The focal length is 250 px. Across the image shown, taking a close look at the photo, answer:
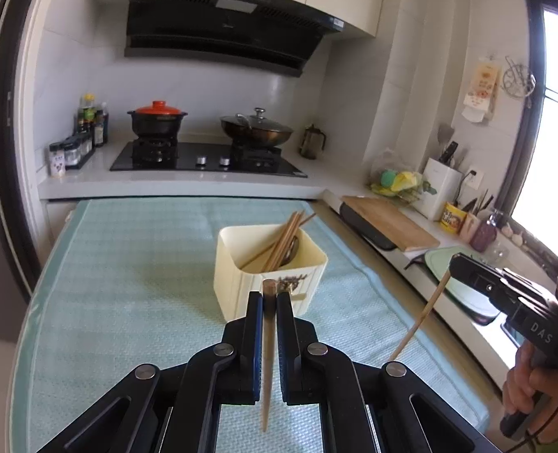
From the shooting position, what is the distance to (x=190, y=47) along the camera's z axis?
88.6cm

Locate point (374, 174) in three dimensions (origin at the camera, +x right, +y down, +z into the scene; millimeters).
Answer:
(423, -233, 1057)

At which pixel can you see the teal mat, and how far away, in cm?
(125,275), 43.0 cm

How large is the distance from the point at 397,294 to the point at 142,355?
0.573 metres

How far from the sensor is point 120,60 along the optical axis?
0.837 m

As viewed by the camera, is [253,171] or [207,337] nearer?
[207,337]

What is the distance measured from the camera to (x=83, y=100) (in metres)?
0.786

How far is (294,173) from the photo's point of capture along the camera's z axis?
3.353 ft

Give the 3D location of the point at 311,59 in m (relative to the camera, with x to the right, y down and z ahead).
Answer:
(0.193, -0.946, 1.208)

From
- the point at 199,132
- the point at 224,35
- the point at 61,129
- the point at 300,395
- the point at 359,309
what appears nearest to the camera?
the point at 300,395

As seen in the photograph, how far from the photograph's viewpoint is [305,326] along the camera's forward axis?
0.307 ft

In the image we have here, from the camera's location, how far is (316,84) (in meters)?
1.301

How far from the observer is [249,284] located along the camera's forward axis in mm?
349

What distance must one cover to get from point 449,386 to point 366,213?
56.8cm

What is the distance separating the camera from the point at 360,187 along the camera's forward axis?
110.2 centimetres

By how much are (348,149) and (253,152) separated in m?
0.468

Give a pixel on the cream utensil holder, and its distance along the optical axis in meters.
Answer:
[244,283], 0.348 meters

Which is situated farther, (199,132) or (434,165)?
(199,132)

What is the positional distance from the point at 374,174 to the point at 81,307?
1124 millimetres
